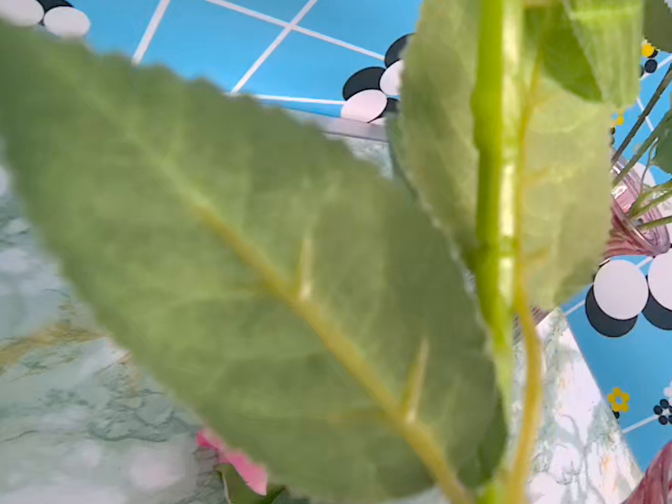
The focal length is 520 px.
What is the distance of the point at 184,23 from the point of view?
449mm

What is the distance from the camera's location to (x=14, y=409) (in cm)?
30.4

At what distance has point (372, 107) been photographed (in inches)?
24.29

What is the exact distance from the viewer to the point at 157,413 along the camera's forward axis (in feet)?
1.098

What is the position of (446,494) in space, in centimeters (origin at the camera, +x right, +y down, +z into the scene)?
(1.5, 3.0, 6.8)

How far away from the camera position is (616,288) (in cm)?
65.3

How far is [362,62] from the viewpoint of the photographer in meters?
0.546

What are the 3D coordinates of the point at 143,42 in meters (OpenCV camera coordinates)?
(-0.144, -0.156, 0.455)

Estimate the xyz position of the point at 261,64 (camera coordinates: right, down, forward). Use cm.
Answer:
(-6.3, -16.6, 51.0)

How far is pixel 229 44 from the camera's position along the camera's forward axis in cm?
48.0

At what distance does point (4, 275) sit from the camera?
1.092 ft

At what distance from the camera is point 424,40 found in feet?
0.255
